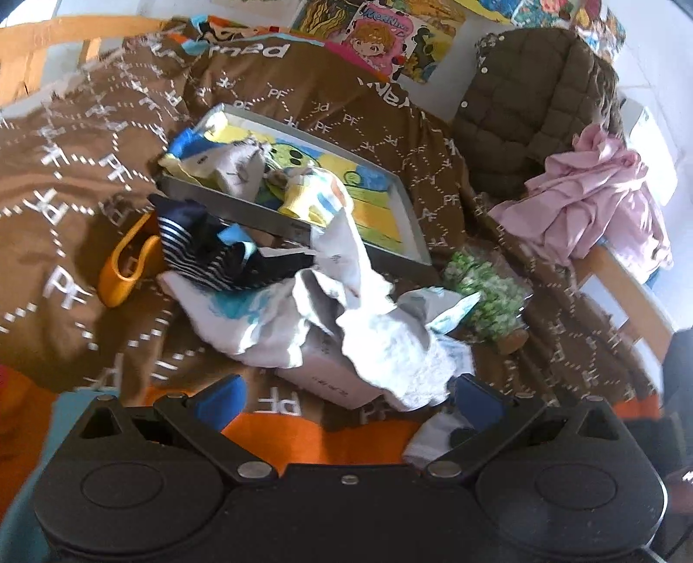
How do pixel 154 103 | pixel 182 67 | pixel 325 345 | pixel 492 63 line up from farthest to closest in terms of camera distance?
1. pixel 492 63
2. pixel 182 67
3. pixel 154 103
4. pixel 325 345

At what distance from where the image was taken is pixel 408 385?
0.24m

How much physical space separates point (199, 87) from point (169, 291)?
1.475 feet

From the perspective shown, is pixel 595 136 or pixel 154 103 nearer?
pixel 154 103

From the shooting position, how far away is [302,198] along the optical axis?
0.33m

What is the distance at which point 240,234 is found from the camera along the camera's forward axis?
0.23 meters

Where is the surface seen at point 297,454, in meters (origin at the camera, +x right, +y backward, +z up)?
(-0.034, -0.188, -0.099)

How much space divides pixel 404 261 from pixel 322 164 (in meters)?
0.25

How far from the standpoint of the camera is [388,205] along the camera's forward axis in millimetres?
553

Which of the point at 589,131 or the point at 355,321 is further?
the point at 589,131

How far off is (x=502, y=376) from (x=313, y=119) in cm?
52.7

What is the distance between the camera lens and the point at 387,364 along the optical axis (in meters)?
0.24

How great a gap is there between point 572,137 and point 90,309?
0.95 meters

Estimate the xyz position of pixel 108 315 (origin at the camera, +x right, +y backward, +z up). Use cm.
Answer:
(-16.5, -17.5, -1.1)

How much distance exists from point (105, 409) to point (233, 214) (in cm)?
29.3

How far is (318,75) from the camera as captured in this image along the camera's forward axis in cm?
56.8

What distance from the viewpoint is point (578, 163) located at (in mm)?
575

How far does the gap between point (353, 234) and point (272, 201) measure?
0.18 metres

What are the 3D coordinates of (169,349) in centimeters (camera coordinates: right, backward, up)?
(-12.0, -19.0, -3.4)

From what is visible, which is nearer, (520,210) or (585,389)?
(585,389)

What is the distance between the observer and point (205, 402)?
3.88 inches

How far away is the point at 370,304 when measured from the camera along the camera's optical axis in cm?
24.9

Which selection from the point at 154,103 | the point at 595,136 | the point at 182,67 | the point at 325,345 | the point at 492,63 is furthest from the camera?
the point at 492,63
